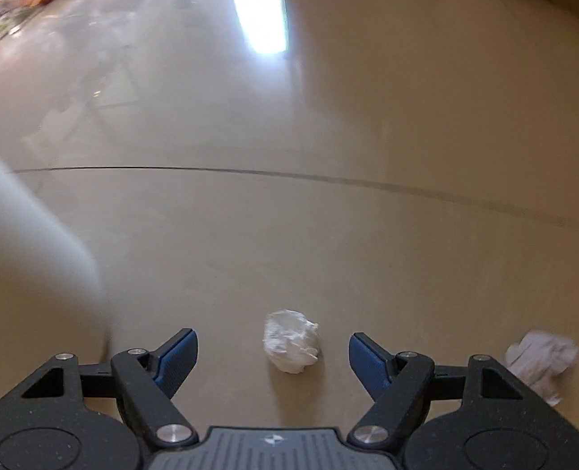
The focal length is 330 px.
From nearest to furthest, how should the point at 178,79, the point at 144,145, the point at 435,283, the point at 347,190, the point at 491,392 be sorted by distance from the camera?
the point at 491,392 → the point at 435,283 → the point at 347,190 → the point at 144,145 → the point at 178,79

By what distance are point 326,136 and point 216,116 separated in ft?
0.46

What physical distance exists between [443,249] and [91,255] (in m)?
0.36

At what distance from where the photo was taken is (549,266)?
0.844 feet

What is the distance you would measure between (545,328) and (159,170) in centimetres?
43.8

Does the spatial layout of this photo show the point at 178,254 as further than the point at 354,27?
No

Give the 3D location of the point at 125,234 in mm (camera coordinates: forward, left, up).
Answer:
(325, 174, 2)

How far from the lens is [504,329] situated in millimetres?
238

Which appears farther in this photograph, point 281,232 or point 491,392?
point 281,232

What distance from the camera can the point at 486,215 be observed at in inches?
11.43

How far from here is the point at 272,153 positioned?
351 millimetres

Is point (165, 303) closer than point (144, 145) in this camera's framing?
Yes

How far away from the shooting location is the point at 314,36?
0.46 metres

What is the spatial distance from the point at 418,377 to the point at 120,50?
731 millimetres

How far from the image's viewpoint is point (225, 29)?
1.672ft

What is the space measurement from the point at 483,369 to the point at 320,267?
0.690 feet

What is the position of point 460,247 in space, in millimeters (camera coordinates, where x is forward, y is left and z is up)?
(279, -158, -9)

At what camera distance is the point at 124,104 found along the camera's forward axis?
0.44 meters

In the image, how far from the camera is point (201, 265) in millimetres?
298

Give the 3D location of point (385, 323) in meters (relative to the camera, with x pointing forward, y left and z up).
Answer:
(0.256, -0.078, -0.071)

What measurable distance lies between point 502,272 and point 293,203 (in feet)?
0.69

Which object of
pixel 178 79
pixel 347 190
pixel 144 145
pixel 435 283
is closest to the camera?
pixel 435 283

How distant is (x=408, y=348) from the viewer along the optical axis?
0.802 ft
